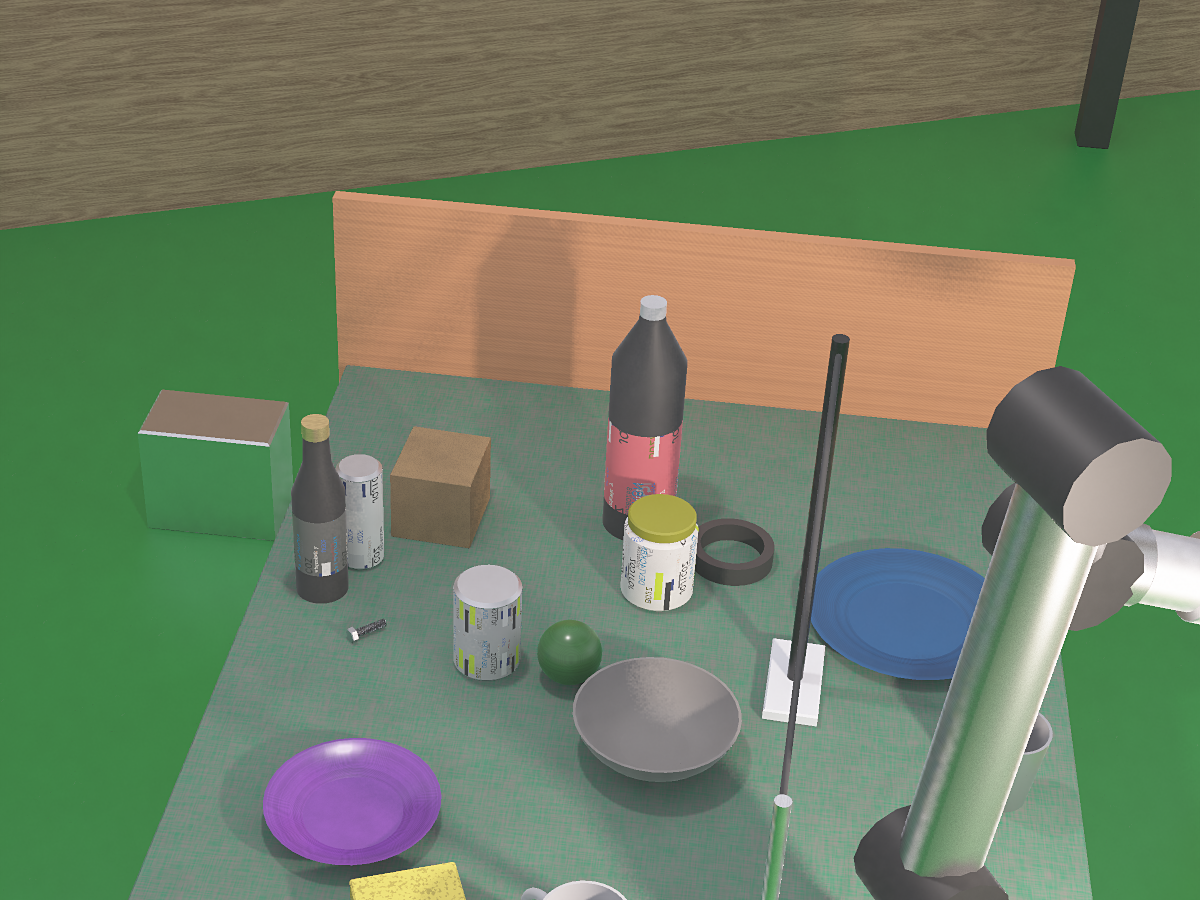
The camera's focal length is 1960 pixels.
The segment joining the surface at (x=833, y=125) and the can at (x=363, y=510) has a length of 2.8m.
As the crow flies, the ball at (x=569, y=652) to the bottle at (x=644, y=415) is 0.3m.
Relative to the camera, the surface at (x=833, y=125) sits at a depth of 4.8m.
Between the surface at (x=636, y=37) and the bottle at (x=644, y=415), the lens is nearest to the bottle at (x=644, y=415).
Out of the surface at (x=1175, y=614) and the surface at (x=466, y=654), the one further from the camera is the surface at (x=1175, y=614).
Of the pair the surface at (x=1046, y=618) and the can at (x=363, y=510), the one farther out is the can at (x=363, y=510).
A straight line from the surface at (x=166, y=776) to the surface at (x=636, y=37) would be 2.2m long.
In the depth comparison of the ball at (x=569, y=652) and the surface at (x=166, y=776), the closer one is the ball at (x=569, y=652).
